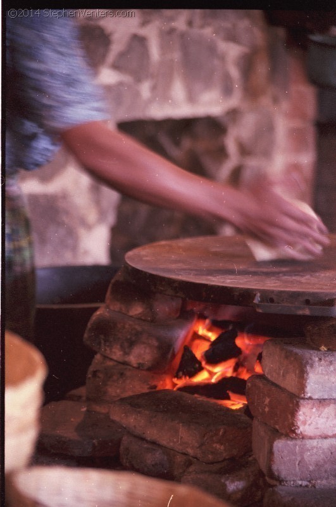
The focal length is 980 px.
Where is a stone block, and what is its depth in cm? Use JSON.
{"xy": [185, 424], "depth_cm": 144.1}
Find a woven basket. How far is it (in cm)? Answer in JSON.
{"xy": [22, 400], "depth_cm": 154.1}
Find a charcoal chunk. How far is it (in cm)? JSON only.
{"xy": [217, 388], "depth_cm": 156.2}
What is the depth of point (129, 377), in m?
1.566
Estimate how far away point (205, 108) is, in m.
2.192
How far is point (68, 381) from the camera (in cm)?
170.0
